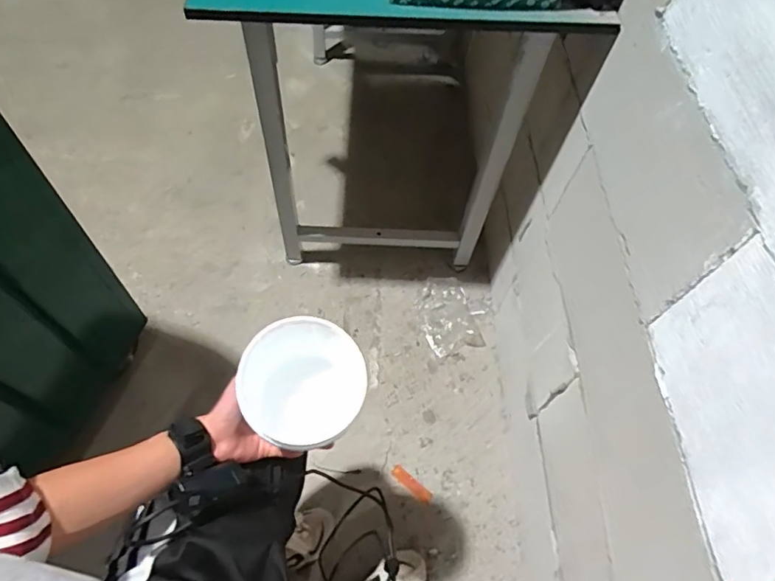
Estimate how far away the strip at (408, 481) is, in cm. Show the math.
Edges: (392, 468), (430, 502)
True size: about 10.9 cm
Size in the image = sqrt((430 - 392)^2 + (502 - 468)^2) = 51 px
Focal length: about 510 px
Distance from the camera = focal length * true size / size in the image = 510 * 10.9 / 51 = 109.0 cm
